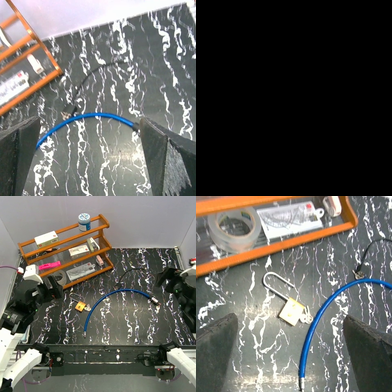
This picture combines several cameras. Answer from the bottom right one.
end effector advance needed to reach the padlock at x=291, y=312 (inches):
6.4
